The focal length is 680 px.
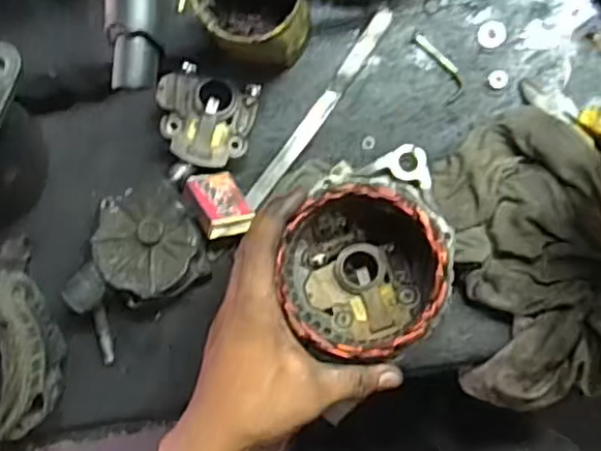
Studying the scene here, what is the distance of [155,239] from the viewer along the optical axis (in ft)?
1.673

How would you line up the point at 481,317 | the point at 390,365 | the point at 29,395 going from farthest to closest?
the point at 481,317
the point at 29,395
the point at 390,365

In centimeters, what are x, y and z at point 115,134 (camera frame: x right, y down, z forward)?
(-15.8, -7.7, 58.3)

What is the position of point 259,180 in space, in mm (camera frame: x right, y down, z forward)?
(-34, -36, 553)

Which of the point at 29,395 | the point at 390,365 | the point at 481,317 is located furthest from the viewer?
the point at 481,317

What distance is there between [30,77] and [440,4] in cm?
34.3

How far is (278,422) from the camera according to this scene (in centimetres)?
42.1

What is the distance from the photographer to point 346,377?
0.435m

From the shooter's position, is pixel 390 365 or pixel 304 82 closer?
pixel 390 365

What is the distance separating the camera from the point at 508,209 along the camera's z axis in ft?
1.674

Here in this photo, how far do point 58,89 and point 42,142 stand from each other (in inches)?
1.83

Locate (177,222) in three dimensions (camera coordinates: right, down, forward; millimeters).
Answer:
(-92, -2, 512)

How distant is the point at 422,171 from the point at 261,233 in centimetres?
12.1

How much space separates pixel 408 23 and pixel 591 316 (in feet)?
0.880

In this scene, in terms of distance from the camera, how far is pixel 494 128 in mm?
510

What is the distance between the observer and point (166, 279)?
0.514 metres

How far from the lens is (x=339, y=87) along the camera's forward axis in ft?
1.810

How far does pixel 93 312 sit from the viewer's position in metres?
0.559

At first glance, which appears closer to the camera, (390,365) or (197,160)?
(390,365)

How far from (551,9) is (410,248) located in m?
0.230

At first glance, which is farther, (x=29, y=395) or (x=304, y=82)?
(x=304, y=82)

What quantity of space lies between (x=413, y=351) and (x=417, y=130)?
0.583 feet

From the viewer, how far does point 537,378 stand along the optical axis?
52.8cm
